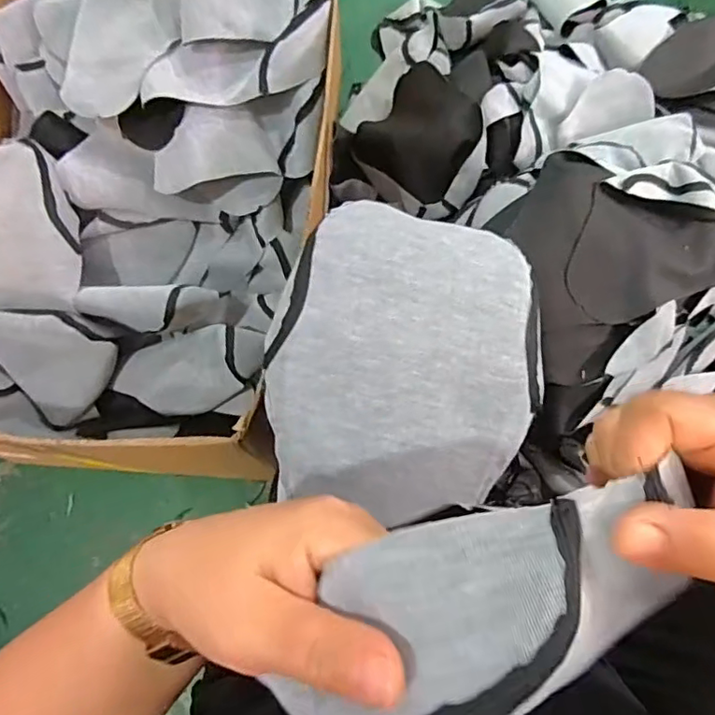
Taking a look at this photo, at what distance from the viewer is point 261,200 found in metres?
0.748

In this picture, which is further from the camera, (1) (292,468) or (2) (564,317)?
(2) (564,317)

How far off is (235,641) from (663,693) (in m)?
0.373

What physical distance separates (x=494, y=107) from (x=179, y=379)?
1.976ft

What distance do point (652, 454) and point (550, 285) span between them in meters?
0.492

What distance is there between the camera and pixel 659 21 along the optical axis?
950 millimetres

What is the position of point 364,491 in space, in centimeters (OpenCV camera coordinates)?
(0.6, 9.2, 38.2)

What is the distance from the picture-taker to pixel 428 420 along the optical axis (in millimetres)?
384

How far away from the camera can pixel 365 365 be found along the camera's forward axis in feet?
1.266

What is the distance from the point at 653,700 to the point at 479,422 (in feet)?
0.819

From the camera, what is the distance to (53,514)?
833 mm

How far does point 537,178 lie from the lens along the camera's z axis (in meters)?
0.687

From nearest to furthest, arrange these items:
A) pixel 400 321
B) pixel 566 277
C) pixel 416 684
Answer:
pixel 416 684 → pixel 400 321 → pixel 566 277

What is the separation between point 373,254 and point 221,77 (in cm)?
43.7

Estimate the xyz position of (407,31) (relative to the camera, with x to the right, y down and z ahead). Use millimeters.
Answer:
(99, -618, 1060)

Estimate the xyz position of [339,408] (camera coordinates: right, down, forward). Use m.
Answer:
(-0.010, 0.035, 0.385)

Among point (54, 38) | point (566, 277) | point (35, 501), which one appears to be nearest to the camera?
point (566, 277)

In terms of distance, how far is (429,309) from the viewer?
389mm

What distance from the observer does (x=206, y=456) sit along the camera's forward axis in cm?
79.5

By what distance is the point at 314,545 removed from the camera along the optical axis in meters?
0.198

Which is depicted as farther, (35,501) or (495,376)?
(35,501)

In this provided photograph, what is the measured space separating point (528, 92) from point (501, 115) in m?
0.062

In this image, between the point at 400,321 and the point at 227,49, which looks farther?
the point at 227,49
